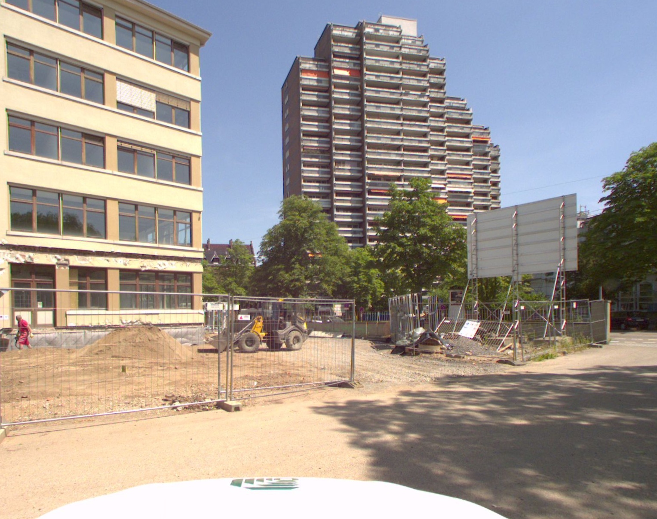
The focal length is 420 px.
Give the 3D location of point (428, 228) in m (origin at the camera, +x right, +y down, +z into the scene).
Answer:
(6.41, -1.90, 30.38)

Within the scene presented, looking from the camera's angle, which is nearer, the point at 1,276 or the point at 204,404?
the point at 204,404

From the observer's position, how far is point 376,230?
1299 inches

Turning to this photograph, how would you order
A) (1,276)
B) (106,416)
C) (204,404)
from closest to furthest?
(106,416) → (204,404) → (1,276)

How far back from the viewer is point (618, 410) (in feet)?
23.2

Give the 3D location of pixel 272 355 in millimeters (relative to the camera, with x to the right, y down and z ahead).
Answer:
(-2440, 4021, 17336)

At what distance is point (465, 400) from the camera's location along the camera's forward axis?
8002 millimetres

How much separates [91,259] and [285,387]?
19262mm

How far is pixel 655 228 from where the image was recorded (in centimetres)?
3508

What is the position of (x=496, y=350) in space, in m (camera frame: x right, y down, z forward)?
(6.74, 3.77, 18.23)

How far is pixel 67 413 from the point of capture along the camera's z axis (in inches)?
229

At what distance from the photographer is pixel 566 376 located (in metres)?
11.4

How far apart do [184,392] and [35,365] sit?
7.41 meters

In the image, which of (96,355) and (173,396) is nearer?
(173,396)

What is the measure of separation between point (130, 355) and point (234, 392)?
827cm

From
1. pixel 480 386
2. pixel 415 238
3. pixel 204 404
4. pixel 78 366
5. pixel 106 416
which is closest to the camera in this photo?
pixel 106 416

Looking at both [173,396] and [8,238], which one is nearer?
[173,396]

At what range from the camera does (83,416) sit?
19.1 ft

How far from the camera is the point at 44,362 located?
12871 mm

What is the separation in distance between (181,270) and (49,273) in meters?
9.19

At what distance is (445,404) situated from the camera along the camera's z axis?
7468mm

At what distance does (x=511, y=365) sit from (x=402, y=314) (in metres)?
6.64

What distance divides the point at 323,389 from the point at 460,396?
2729 mm
